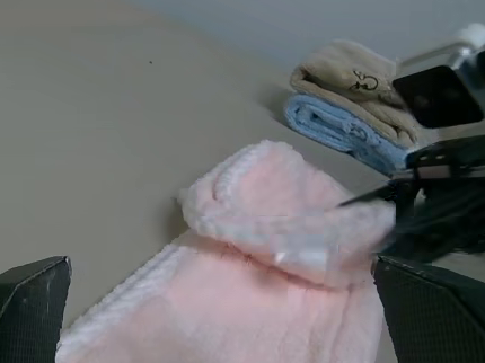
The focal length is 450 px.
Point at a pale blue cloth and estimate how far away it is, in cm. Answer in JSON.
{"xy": [320, 121], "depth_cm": 50.2}
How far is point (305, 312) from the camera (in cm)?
22.4
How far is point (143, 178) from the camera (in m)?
0.29
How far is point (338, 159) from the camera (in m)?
0.47
